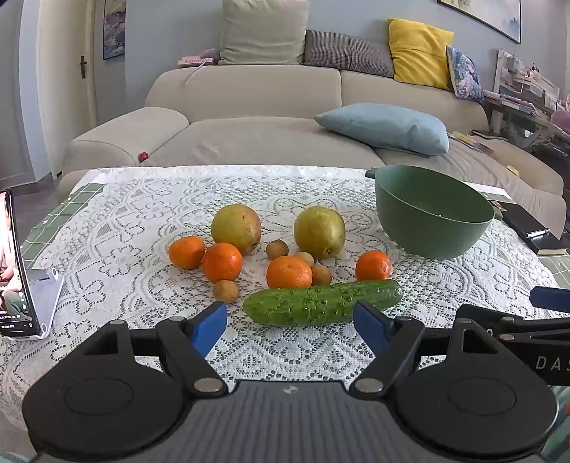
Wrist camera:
**Question:** Give me the range from the camera to the spot at pixel column 395, row 374. Measure in inches. Leave out the unit.
**Answer:** 2.5

**Question:** Which is nearer in depth, the spot at pixel column 272, row 73 or the spot at pixel column 101, row 289?
**Answer:** spot at pixel column 101, row 289

**Question:** How far into the scene is the spot at pixel column 136, row 208, counting from the camera (inches)? Leave out the unit.
**Answer:** 17.6

**Question:** What's the depth of the spot at pixel column 328, row 145 in this frame (inches)? Leave out the unit.
**Answer:** 30.7

**Question:** Give the depth of the spot at pixel column 207, row 256 relative to the camera. Measure in inches. Leave out the unit.
**Answer:** 11.5

**Question:** How far from the camera would you say the spot at pixel column 278, row 35 is (inches)? Leave out the unit.
**Answer:** 44.6

